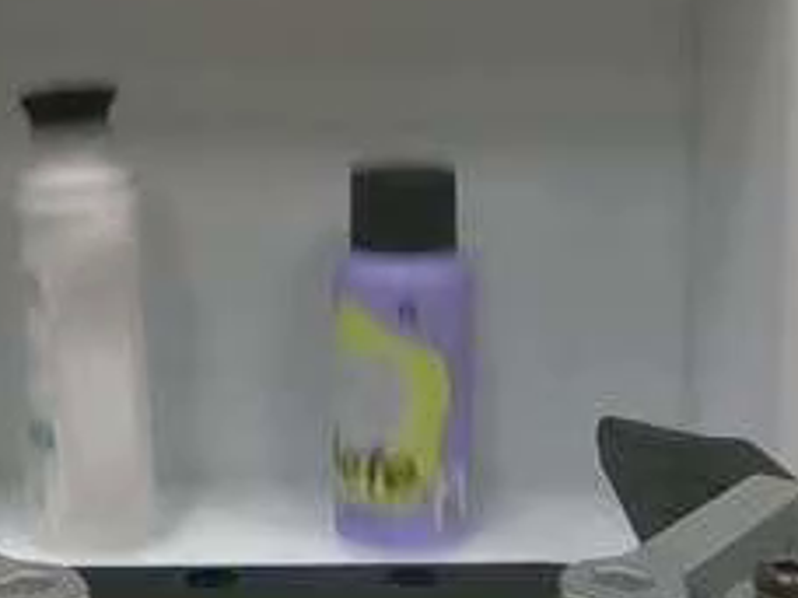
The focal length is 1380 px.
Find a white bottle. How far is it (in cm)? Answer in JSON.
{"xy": [89, 459], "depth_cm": 43.2}
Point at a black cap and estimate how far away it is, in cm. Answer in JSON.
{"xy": [400, 201], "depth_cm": 42.7}
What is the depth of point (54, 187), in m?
0.426
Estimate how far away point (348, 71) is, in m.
0.488
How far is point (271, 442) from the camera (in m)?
0.502
